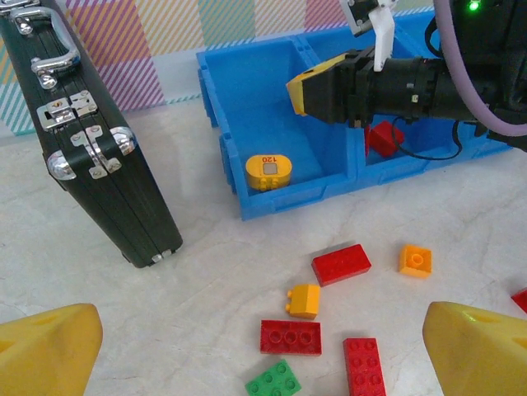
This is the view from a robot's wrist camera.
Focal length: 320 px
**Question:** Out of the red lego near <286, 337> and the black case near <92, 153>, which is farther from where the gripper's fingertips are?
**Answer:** The red lego.

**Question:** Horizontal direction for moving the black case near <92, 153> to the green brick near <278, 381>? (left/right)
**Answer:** Right.

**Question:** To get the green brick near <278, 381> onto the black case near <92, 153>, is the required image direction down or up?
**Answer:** Up.

